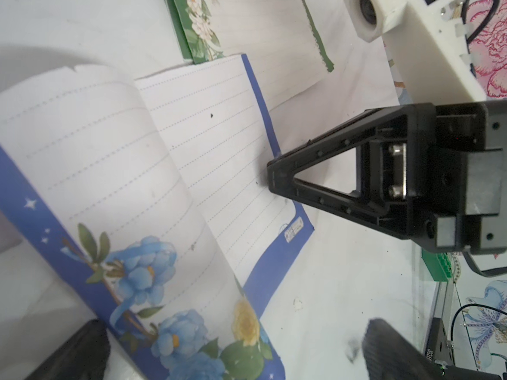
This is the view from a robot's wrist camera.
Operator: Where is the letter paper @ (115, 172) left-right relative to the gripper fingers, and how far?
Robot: Left by 39 mm.
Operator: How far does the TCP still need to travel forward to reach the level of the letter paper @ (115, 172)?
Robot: 19 mm.
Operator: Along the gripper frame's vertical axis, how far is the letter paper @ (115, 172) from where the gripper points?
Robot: Up by 47 mm.
